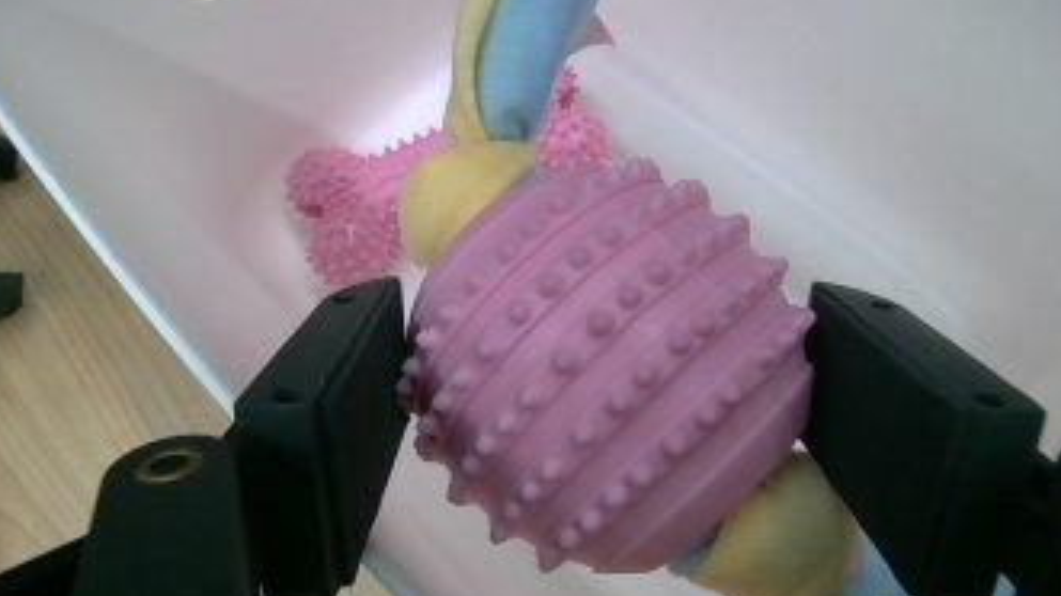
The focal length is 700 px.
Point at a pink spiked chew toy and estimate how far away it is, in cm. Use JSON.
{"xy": [607, 382], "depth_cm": 7.9}
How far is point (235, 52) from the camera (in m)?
0.229
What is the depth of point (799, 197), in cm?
25.1
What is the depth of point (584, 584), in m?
0.208
